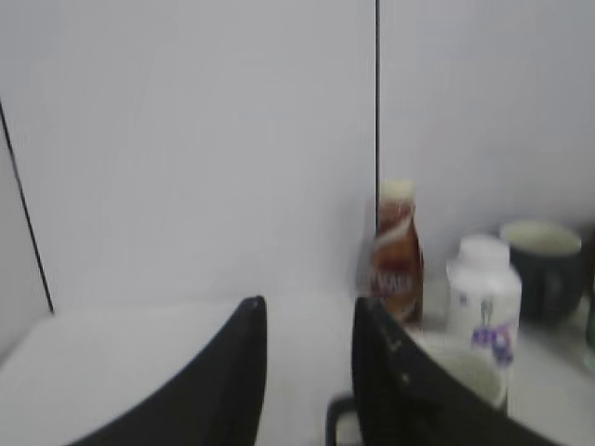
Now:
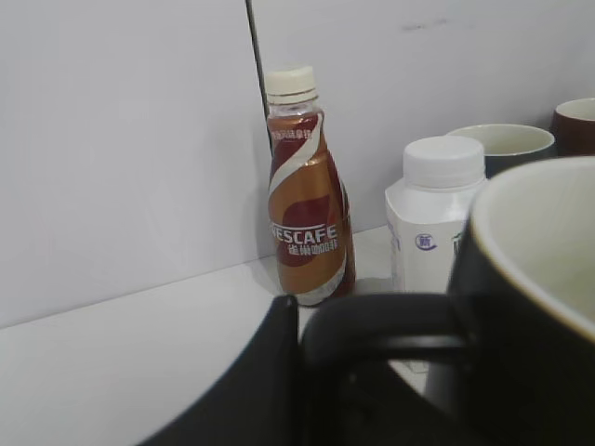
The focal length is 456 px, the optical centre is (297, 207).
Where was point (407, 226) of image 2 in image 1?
[454, 289]
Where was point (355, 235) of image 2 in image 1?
[425, 285]
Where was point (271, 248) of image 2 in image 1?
[367, 280]
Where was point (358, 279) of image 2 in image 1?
[424, 312]
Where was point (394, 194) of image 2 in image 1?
[451, 265]
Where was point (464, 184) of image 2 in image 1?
[492, 271]
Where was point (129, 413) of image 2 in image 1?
[274, 363]
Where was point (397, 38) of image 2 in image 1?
[477, 153]
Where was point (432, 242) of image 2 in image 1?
[467, 303]
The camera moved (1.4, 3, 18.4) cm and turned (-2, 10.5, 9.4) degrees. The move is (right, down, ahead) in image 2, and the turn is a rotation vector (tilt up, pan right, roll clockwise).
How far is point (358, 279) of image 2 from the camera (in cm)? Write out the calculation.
Same point in image 1: (424, 312)
Lens distortion: small
Corrected for the turn = (424, 312) rotated by (2, -10.5, -9.4) degrees = (351, 277)
Shift in x = 351 - 358 = -7 px, too small to triangulate
Depth ≈ 34.7 cm
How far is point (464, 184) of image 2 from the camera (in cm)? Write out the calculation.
Same point in image 1: (492, 271)
Lens distortion: small
Corrected for the turn = (492, 271) rotated by (2, -10.5, -9.4) degrees = (405, 228)
Shift in x = 405 - 464 = -59 px
Pixels from centre = 405 - 297 = 108 px
Depth = (focal length × move right - pixels from centre × move ahead) / shift = (456 × 1.4 - 108 × 18.4) / (-59) = (638.4 - 1987.2) / (-59) = -1348.8 / (-59) = 22.9 cm
